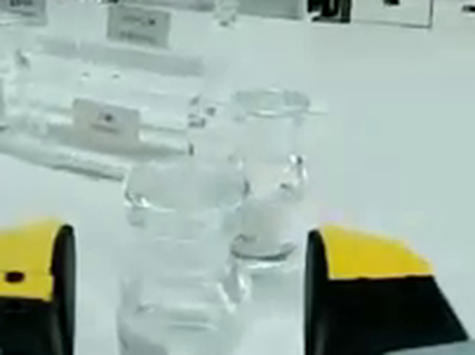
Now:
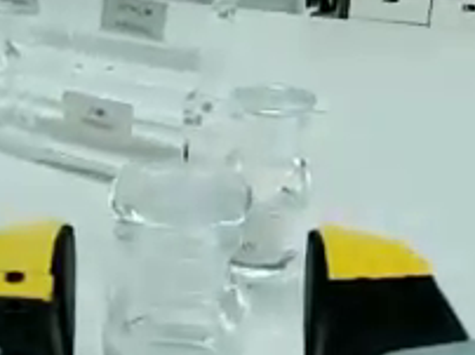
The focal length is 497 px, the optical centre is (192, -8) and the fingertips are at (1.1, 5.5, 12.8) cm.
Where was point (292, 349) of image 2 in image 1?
[292, 341]
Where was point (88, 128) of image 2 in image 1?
[97, 133]
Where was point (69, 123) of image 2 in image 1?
[78, 129]
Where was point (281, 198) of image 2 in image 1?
[279, 194]
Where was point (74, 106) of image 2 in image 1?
[83, 113]
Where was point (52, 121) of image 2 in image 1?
[62, 127]
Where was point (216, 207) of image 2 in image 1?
[218, 196]
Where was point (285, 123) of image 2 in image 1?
[282, 123]
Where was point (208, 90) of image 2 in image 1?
[211, 95]
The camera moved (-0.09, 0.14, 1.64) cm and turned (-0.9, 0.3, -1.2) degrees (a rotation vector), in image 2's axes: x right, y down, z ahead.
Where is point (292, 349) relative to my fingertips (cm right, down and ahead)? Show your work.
In image 1: (292, 341)
Lens distortion: too large to triangulate
Depth by eye: about 15.9 cm
Right of the camera: about 4.0 cm
Down from the camera: about 14.4 cm
From the fingertips = (right, down, depth) - fingertips = (4.0, 14.4, 15.9) - (1.1, 5.5, 12.8) = (2.9, 8.9, 3.1) cm
Is that point where the fingertips would close? no
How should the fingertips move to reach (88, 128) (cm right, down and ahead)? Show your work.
In image 1: (97, 133)
Lens distortion: small
Corrected for the turn = (97, 133) rotated by (0.9, -0.3, 1.2) degrees = (92, 123)
Shift in y = 123 - 128 = -5 px, too small to triangulate
Depth by eye: about 31.0 cm
Right of the camera: about -6.8 cm
Down from the camera: about 8.9 cm
From the fingertips = (right, down, depth) - fingertips = (-6.8, 8.9, 31.0) - (1.1, 5.5, 12.8) = (-7.9, 3.4, 18.2) cm
Is that point where the fingertips would close? no
